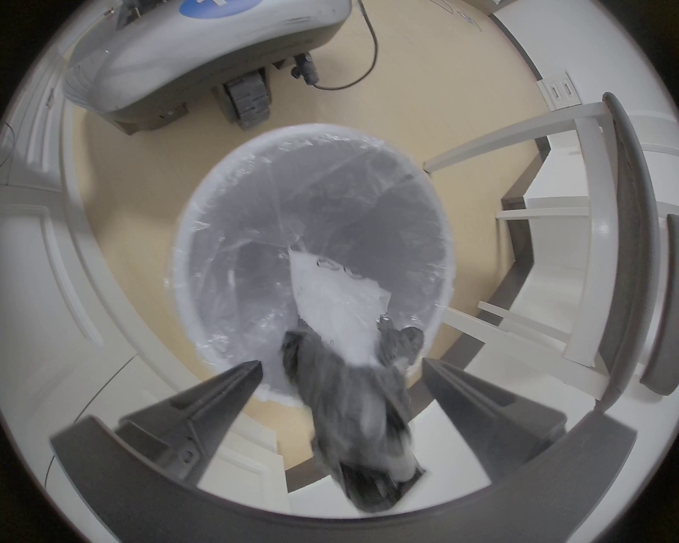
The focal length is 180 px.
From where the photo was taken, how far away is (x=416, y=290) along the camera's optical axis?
0.179 metres

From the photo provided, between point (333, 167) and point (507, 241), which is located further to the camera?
point (507, 241)

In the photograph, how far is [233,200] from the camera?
11.8 cm

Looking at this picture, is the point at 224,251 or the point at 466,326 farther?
the point at 466,326

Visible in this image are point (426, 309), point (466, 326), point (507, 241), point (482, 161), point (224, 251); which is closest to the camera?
point (224, 251)

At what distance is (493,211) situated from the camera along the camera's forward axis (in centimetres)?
51.3

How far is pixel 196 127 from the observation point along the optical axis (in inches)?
9.65

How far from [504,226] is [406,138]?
0.523m

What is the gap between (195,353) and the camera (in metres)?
0.321

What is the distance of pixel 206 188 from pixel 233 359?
4.93 inches

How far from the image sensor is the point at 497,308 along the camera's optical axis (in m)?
0.484

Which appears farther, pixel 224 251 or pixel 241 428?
pixel 241 428

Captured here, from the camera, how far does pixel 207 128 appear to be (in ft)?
0.835

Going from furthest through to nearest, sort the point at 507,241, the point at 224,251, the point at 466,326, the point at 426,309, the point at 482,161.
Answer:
the point at 507,241
the point at 482,161
the point at 466,326
the point at 426,309
the point at 224,251

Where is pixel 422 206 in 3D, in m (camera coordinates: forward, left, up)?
(0.151, -0.075, 0.059)

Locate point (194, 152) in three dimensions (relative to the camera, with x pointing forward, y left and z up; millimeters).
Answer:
(257, 282, 233)

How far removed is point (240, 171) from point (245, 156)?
0.036ft

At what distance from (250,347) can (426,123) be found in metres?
0.623

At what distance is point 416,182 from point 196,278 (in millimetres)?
186

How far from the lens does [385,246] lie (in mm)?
213

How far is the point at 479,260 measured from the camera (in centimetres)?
52.1

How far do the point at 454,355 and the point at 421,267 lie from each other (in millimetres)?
524

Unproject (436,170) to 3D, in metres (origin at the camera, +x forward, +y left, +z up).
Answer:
(0.393, -0.246, 0.257)
